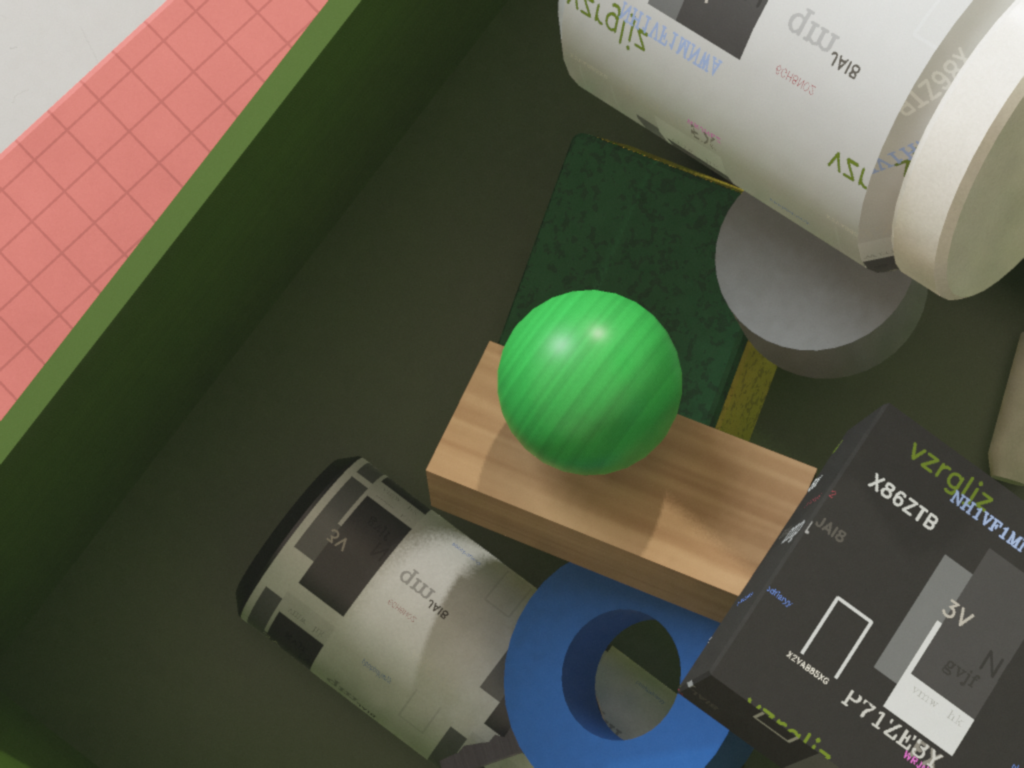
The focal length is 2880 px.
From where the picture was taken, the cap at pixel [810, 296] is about 69.2 cm away.
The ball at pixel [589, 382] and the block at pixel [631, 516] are 4.5 cm apart.
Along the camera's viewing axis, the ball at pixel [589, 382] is 64.7 cm out.
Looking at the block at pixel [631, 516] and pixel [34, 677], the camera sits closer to the block at pixel [631, 516].
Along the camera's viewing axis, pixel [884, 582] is 64.5 cm out.
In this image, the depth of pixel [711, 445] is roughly 68.3 cm.
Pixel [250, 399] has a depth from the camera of 79.6 cm.
